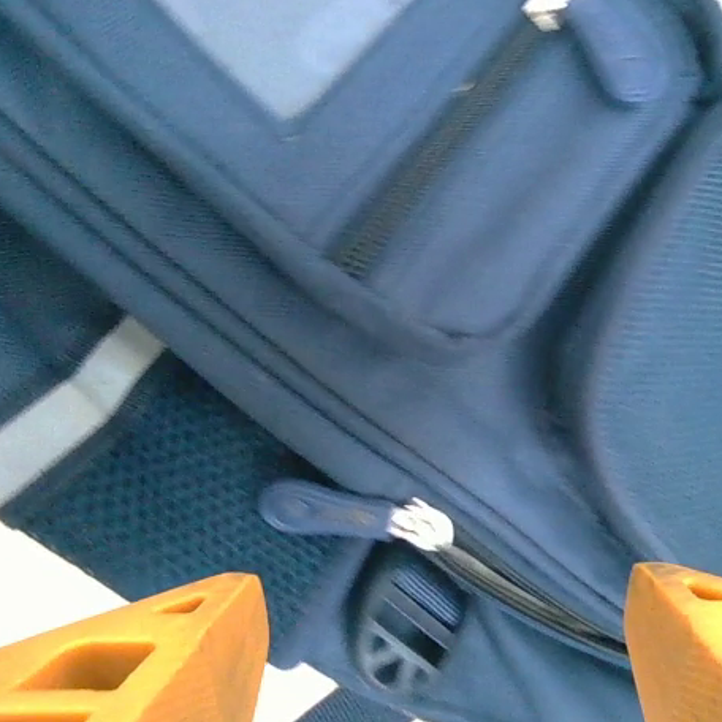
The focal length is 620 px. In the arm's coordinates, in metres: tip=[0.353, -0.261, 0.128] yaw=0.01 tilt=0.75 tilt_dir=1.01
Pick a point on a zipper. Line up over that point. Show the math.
Zipper: pixel (300, 507)
Where the gripper would land: (331, 549)
Gap right in the picture: about -0.009 m
Gap up in the picture: about 0.010 m
Picture right, in the arm's axes = (cos(yaw), sin(yaw)) = (cos(0.01), sin(0.01)) = (1.000, 0.010)
Picture up, in the arm's axes = (-sin(yaw), cos(yaw)) = (-0.010, 1.000)
Move = gap right * picture right + gap up * picture up = -0.009 * (1.000, 0.010) + 0.010 * (-0.010, 1.000) = (-0.009, 0.010) m
Target = tip + move = (0.353, -0.261) + (-0.009, 0.010) = (0.344, -0.251) m
Length of the move = sqrt((-0.009)^2 + 0.010^2) = 0.013 m
Lined up before the move (within 0.02 m)? 0.013 < 0.02, so yes
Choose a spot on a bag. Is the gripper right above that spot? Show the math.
Bag: pixel (686, 287)
Where the gripper would land: (331, 549)
Gap right in the picture: about 0.089 m
Gap up in the picture: about 0.068 m
Picture right, in the arm's axes = (cos(yaw), sin(yaw)) = (cos(0.01), sin(0.01)) = (1.000, 0.010)
Picture up, in the arm's axes = (-sin(yaw), cos(yaw)) = (-0.010, 1.000)
Move = gap right * picture right + gap up * picture up = 0.089 * (1.000, 0.010) + 0.068 * (-0.010, 1.000) = (0.088, 0.069) m
Target = tip + move = (0.353, -0.261) + (0.088, 0.069) = (0.441, -0.192) m
Length of the move = sqrt(0.088^2 + 0.069^2) = 0.112 m
Lined up (within 0.02 m)? 0.112 >= 0.02, so no
